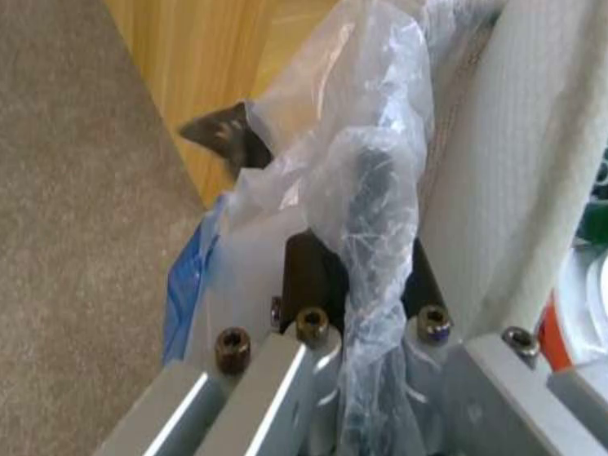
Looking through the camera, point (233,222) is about 6.6 in away.
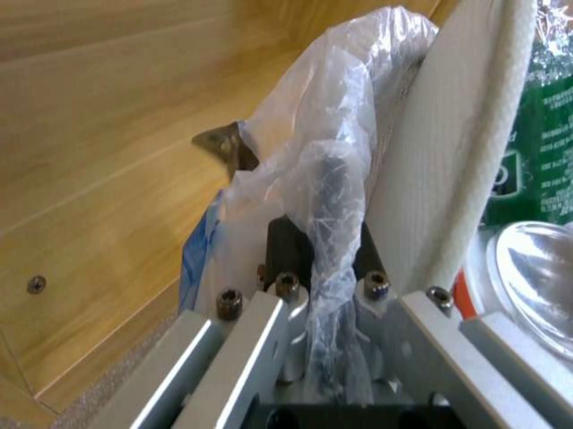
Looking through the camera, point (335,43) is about 5.6 in away.
